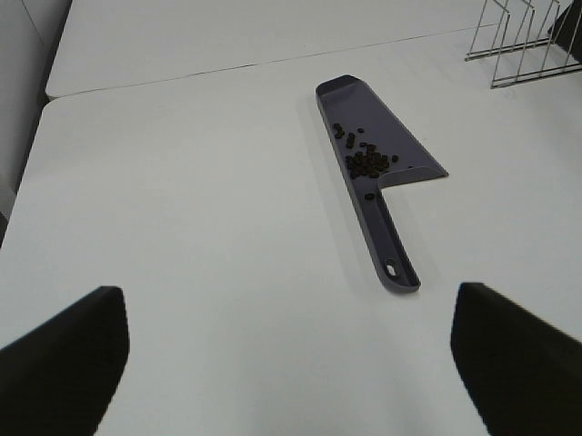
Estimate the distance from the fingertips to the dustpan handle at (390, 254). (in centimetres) 33.6
